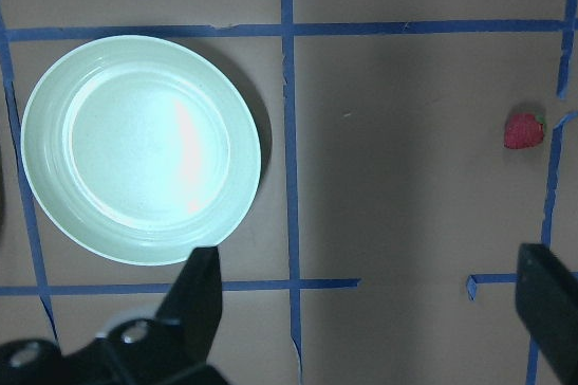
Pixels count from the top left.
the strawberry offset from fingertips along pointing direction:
26.5 centimetres
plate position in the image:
(140, 148)
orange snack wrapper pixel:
no orange snack wrapper in view
